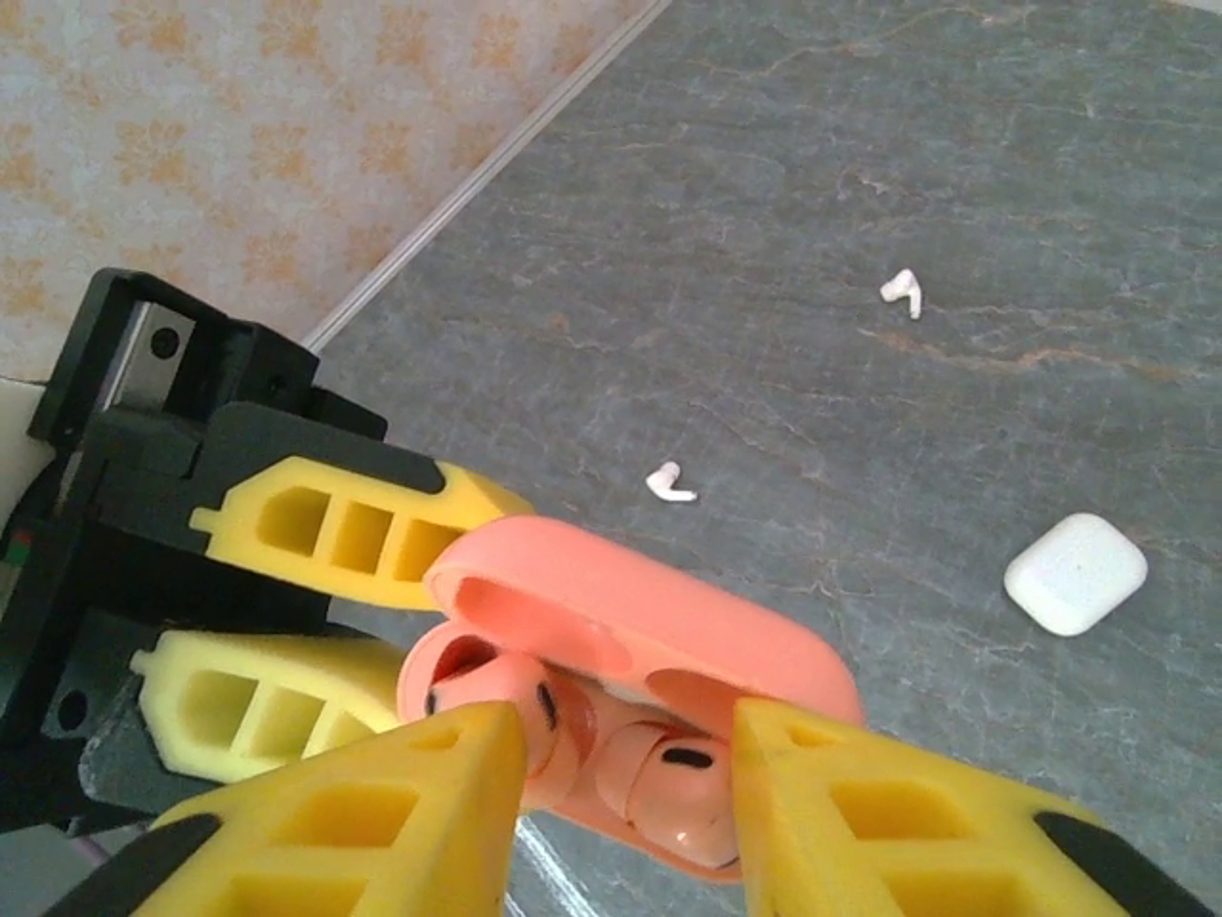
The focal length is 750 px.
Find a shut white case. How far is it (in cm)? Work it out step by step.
Location: (1074, 572)
Edges: (1031, 618), (1118, 531)
Apparent span = √((1118 - 1031)² + (618 - 531)²) = 123 px
True span ≈ 6.0 cm
Distance = focal length × true span / apparent span = 750 × 6.0 / 123 = 36.6 cm
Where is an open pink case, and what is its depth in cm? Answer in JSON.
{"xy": [650, 612], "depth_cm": 9.3}
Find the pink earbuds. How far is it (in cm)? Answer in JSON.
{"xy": [669, 784], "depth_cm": 9.8}
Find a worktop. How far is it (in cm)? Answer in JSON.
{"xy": [955, 153], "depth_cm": 50.5}
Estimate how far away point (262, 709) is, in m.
0.11
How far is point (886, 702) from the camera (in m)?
0.38
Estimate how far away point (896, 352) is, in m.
0.46
